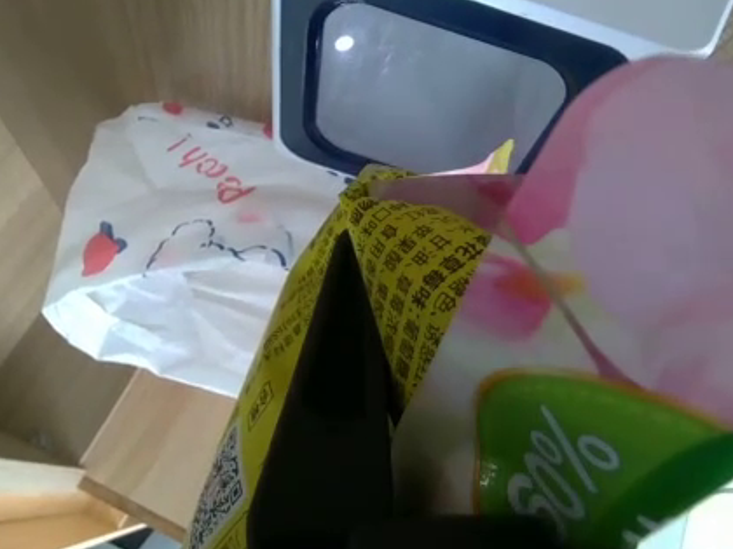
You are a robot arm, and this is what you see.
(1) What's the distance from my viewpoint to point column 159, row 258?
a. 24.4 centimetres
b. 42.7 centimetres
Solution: a.
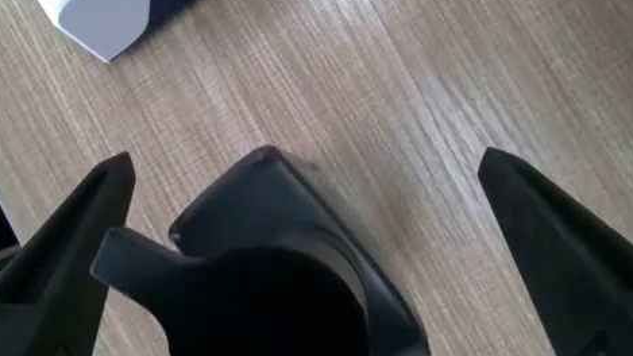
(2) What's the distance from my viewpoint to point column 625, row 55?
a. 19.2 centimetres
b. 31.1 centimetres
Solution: a.
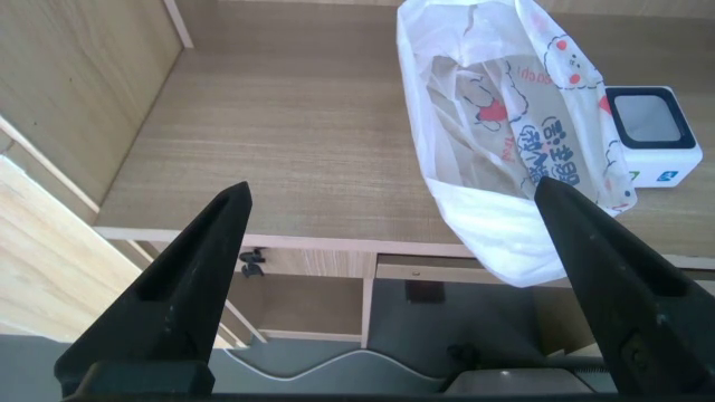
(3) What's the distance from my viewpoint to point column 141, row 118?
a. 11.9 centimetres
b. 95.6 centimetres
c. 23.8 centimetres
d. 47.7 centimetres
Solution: d.
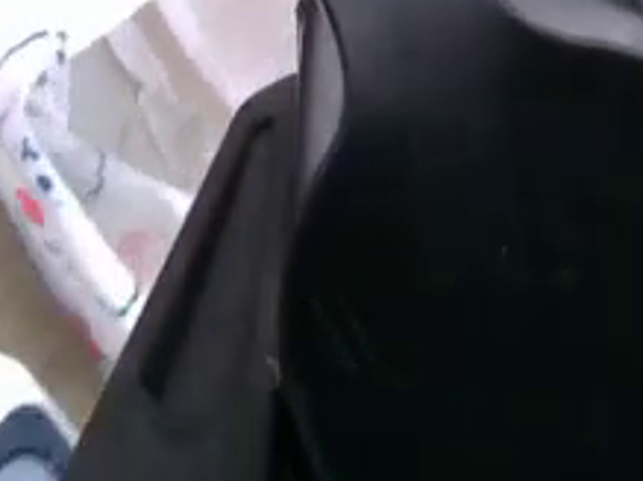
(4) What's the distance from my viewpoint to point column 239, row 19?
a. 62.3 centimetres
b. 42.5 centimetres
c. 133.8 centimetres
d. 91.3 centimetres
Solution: b.
